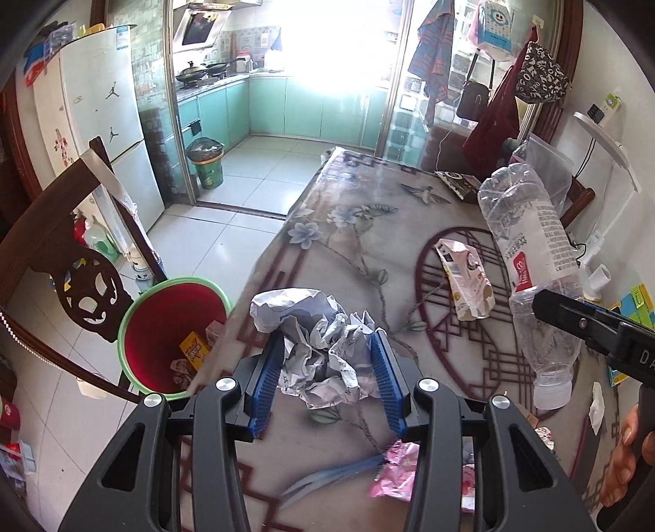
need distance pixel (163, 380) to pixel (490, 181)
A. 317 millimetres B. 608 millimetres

B. 608 millimetres

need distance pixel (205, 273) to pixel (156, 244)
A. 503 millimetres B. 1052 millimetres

A. 503 millimetres

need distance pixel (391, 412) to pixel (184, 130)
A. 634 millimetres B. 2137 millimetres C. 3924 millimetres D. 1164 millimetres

B. 2137 millimetres

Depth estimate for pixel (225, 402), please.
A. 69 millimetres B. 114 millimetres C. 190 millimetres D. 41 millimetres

A. 69 millimetres

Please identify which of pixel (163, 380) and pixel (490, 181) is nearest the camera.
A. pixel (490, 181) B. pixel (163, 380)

A. pixel (490, 181)

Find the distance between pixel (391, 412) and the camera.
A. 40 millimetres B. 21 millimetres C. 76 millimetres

C. 76 millimetres

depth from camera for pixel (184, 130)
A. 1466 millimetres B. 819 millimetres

A. 1466 millimetres

